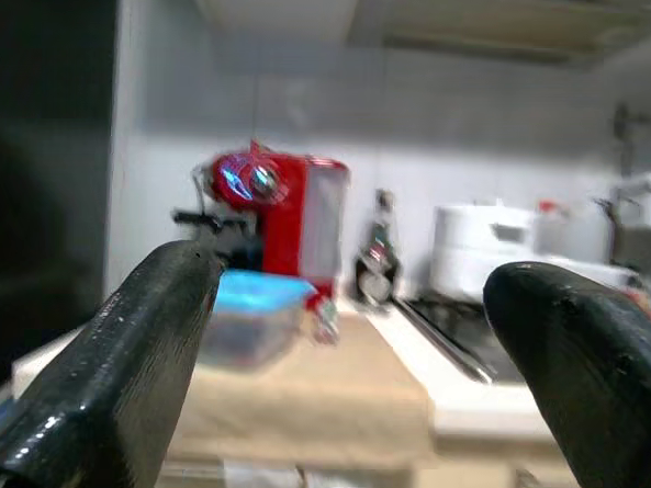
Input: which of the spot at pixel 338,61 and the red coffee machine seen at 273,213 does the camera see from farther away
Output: the spot at pixel 338,61
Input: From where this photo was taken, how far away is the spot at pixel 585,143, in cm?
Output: 100.5 centimetres
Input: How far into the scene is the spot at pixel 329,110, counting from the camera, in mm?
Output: 964 millimetres
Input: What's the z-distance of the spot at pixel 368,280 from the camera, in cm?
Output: 85.9 centimetres
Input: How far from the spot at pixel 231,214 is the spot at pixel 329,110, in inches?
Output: 12.9 inches
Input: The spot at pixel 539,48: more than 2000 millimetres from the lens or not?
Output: no
